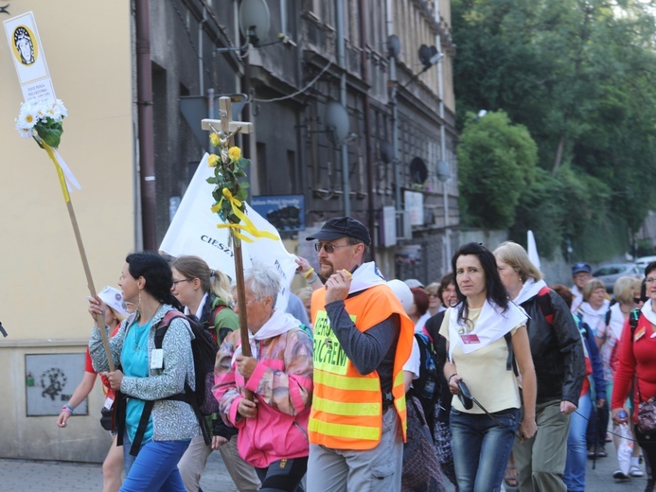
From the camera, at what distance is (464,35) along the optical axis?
53896 millimetres

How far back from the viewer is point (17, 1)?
34.6 ft

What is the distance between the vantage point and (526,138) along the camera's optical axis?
4555cm

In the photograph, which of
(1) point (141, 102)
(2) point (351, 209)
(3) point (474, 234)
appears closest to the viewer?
(1) point (141, 102)

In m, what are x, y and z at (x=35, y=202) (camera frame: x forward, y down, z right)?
(10.47, -0.39, -2.64)

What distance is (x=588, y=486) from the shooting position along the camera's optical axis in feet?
31.9

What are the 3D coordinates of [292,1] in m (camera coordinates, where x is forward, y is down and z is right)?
(19.89, -4.20, -0.62)

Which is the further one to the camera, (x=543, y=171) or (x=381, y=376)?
(x=543, y=171)

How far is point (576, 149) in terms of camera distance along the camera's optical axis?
194 feet

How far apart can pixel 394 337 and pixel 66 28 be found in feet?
21.3

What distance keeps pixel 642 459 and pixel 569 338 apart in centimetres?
478

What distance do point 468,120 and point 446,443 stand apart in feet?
143

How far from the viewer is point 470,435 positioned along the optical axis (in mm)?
6104

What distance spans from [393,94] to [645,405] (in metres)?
24.9

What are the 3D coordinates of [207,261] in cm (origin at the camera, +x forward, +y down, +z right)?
(806, 11, -84)

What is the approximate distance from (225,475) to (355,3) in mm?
18293

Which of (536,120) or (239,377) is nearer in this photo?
(239,377)

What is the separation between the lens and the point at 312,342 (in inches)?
219

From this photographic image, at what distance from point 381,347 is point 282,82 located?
13611mm

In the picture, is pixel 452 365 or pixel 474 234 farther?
pixel 474 234

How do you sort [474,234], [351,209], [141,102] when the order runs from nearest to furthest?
[141,102] → [351,209] → [474,234]

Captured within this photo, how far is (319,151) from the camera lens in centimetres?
2205

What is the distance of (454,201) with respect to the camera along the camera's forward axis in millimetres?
45398
